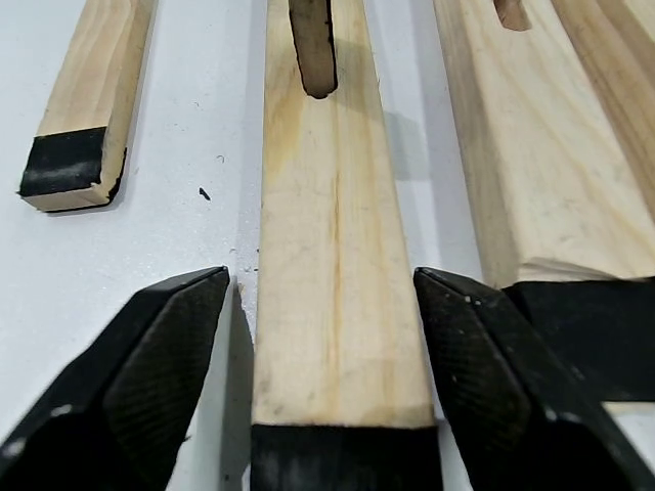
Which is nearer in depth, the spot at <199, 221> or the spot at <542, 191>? spot at <542, 191>
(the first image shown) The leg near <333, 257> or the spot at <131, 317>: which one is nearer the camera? spot at <131, 317>
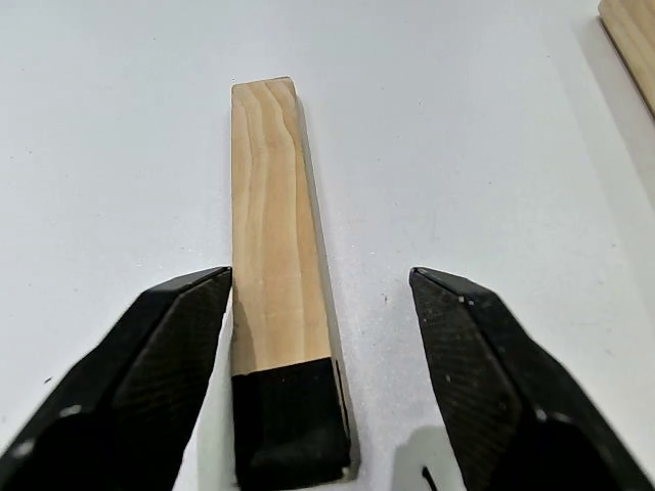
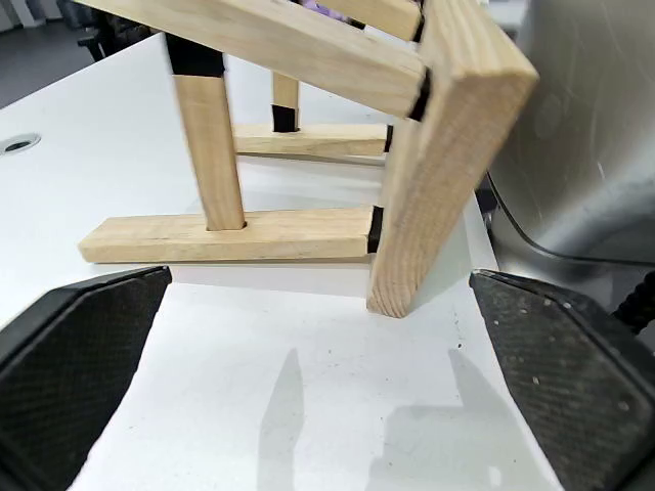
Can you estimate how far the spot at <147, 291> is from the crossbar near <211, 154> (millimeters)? 120
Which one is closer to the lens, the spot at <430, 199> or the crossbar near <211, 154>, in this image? spot at <430, 199>
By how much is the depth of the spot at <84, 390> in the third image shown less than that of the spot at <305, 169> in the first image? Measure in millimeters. 30
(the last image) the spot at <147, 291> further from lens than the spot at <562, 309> yes
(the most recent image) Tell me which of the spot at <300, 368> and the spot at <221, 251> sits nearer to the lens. spot at <300, 368>
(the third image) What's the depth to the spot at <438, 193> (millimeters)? 124
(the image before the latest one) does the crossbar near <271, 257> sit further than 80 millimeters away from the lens yes
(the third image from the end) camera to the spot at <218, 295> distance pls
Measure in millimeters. 97
